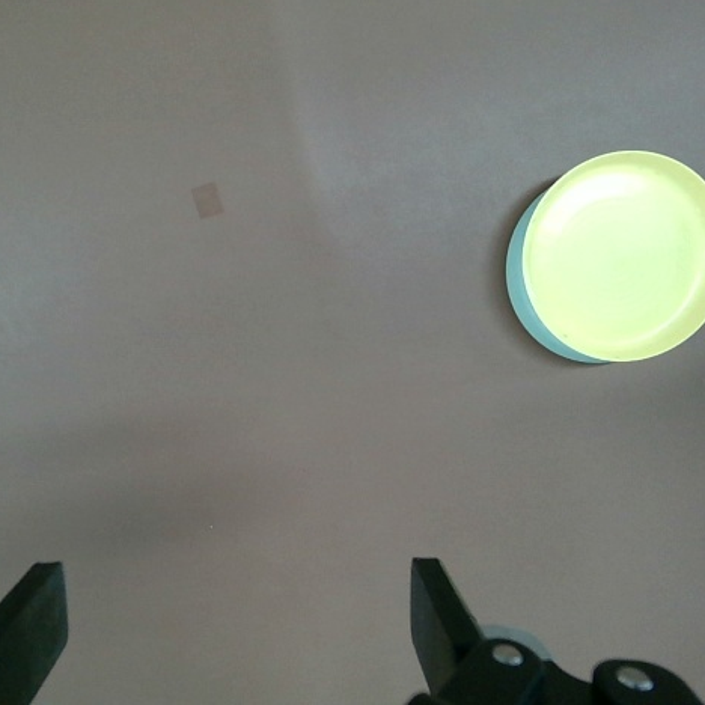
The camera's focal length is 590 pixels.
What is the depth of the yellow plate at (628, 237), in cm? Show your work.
Actual size ≈ 18.2 cm
Opposite edges: (627, 152), (627, 360)
Apparent size = 360 - 152 = 208 px
Distance = focal length * actual size / apparent size = 590 * 18.2 / 208 = 51.6 cm
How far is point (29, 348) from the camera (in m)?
0.564
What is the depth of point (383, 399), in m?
0.563
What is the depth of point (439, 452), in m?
0.568
